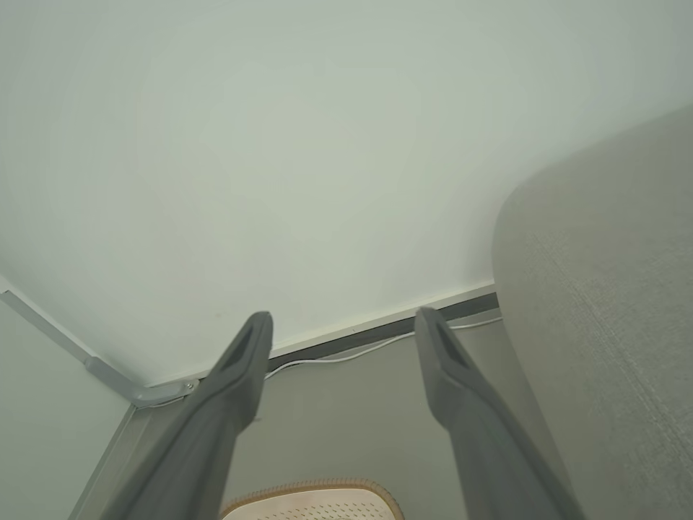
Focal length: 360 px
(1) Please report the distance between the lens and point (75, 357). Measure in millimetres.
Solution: 824 millimetres or so.
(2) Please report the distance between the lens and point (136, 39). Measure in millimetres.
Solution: 498 millimetres or so.
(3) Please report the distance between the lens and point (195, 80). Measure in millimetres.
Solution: 528 millimetres or so.
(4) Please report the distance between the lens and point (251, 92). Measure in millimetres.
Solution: 537 millimetres or so.
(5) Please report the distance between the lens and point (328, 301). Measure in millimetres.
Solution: 767 millimetres or so.
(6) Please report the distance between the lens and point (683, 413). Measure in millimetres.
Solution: 187 millimetres or so.
